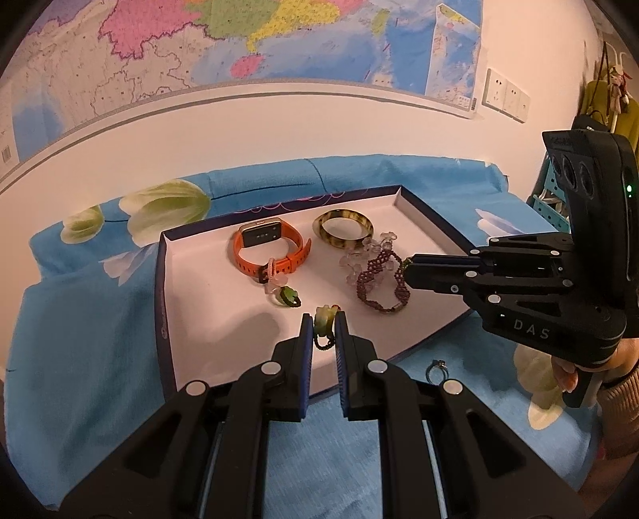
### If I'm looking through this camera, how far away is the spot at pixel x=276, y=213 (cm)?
around 25.6 cm

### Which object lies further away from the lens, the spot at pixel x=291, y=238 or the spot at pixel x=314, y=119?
the spot at pixel x=314, y=119

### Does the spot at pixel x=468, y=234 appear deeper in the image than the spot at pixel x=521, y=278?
yes

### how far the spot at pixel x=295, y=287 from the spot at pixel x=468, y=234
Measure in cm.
around 24.6 cm

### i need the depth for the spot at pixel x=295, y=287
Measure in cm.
around 21.0 cm

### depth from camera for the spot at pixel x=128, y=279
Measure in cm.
around 19.3 cm

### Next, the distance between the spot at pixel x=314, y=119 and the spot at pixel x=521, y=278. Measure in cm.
around 29.4 cm

